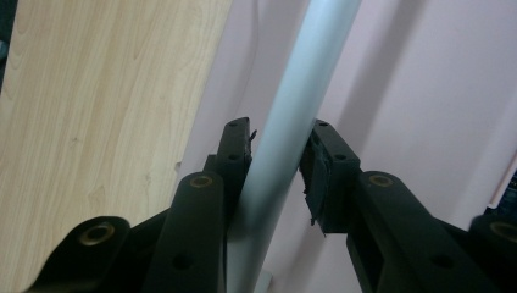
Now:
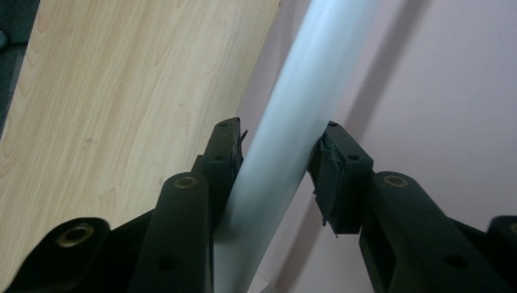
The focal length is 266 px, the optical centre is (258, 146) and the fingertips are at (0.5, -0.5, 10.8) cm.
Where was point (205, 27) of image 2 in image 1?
[180, 16]
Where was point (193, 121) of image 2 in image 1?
[174, 113]
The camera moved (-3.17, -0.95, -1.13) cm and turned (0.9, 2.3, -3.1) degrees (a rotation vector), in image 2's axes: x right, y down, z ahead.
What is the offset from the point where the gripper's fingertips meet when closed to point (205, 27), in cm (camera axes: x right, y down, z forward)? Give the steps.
In image 1: (180, 16)
Lens distortion: small
Without the rotation = (180, 16) rotated by (-0.9, -2.3, 3.1) degrees = (176, 15)
Shift in x = 176 - 205 = -29 px
Pixels from centre = 176 - 258 = -82 px
Depth = (focal length * move right - pixels from centre * move ahead) / shift = (266 * (-3.17) - (-82) * (-1.13)) / (-29) = (-843.22 - 92.66) / (-29) = -935.88 / (-29) = 32.3 cm
Right of the camera ≈ -6.5 cm
Down from the camera ≈ -14.6 cm
From the fingertips = (right, down, depth) - fingertips = (-6.5, -14.6, 32.3) - (0.5, -0.5, 10.8) = (-7.0, -14.1, 21.5) cm
Between the fingers? no
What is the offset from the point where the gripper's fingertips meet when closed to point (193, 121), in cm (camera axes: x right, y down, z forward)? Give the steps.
In image 1: (174, 113)
Lens distortion: small
Without the rotation = (174, 113) rotated by (-0.9, -2.3, 3.1) degrees = (164, 112)
Shift in x = 164 - 193 = -29 px
Pixels from centre = 164 - 258 = -94 px
Depth = (focal length * move right - pixels from centre * move ahead) / shift = (266 * (-3.17) - (-94) * (-1.13)) / (-29) = (-843.22 - 106.22) / (-29) = -949.44 / (-29) = 32.7 cm
Right of the camera = (x - centre x) * depth / focal length = (193 - 258) * 32.7 / 266 = -8.0 cm
Down from the camera = (y - centre y) * depth / focal length = (121 - 146) * 32.7 / 266 = -3.1 cm
From the fingertips = (right, down, depth) - fingertips = (-8.0, -3.1, 32.7) - (0.5, -0.5, 10.8) = (-8.5, -2.6, 21.9) cm
Between the fingers? no
